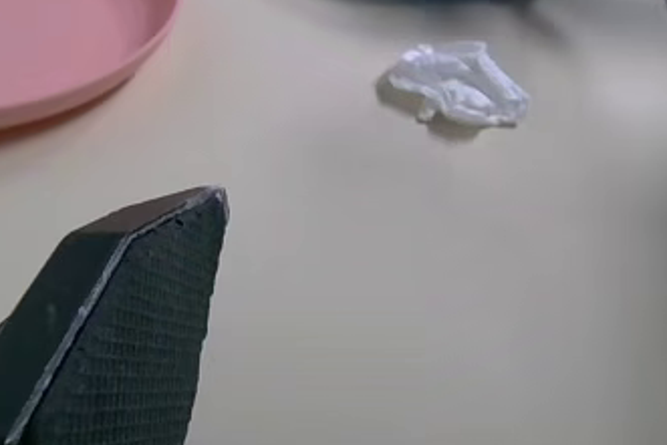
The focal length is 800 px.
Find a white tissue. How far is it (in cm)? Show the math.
Location: (458, 83)
Edges: (391, 84), (516, 84)
Apparent size = 516 - 391 = 125 px
Actual size ~ 6.0 cm
Depth = focal length * actual size / apparent size = 800 * 6.0 / 125 = 38.4 cm
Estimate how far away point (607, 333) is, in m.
0.292
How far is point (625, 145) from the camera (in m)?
0.386
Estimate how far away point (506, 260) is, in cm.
31.1
